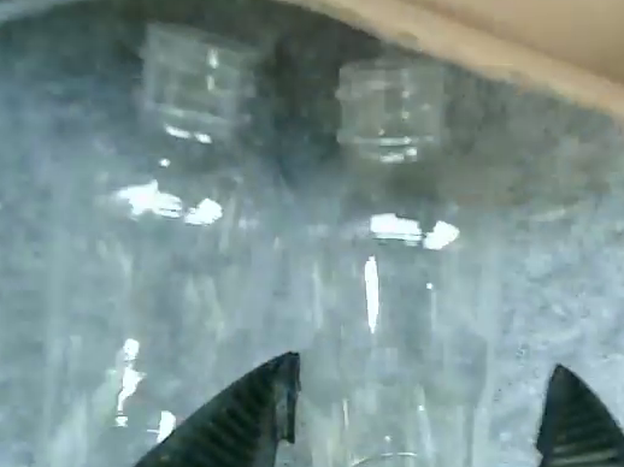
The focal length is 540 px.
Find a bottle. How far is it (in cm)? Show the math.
Location: (396, 361)
Edge pixels: (312, 303), (496, 313)
Size in the image = sqrt((496 - 312)**2 + (313 - 303)**2) = 184 px
Real size ~ 4.6 cm
Distance from the camera = focal length * real size / size in the image = 540 * 4.6 / 184 = 13.5 cm
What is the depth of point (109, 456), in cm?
15.7
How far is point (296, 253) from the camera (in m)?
0.128
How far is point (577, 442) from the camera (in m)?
0.094
